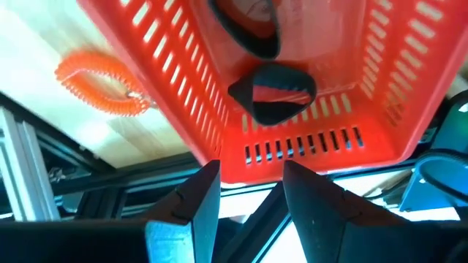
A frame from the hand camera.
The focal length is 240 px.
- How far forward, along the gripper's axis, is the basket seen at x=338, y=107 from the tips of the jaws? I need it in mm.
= 60
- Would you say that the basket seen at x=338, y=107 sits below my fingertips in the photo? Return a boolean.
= False
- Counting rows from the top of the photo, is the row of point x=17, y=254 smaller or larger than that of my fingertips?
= Larger
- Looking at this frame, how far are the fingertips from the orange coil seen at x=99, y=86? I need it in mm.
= 125
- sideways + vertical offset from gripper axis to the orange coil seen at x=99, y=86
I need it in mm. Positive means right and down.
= [-103, -27]
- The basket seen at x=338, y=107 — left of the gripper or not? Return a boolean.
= False
